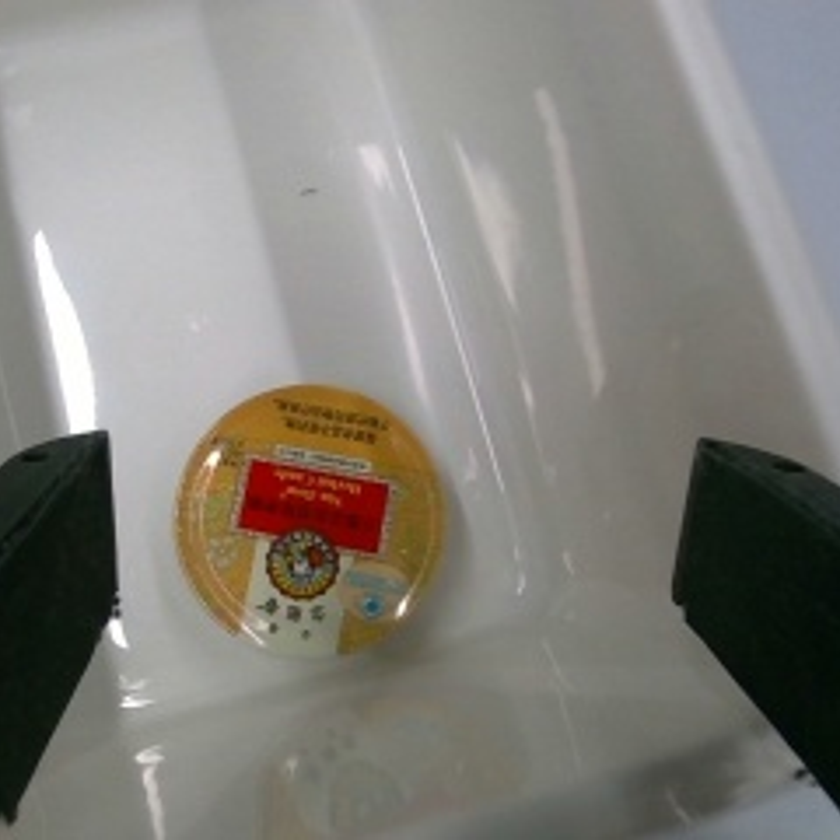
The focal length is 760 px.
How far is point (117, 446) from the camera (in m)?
0.225
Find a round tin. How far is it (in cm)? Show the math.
Pixel: (309, 519)
Endpoints: (215, 428), (405, 619)
Apparent size = sqrt((405 - 215)^2 + (619 - 428)^2) = 269 px
Real size: about 7.3 cm
Distance from the camera = focal length * real size / apparent size = 760 * 7.3 / 269 = 20.6 cm
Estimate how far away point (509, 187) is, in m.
0.236
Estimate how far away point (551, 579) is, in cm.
21.8
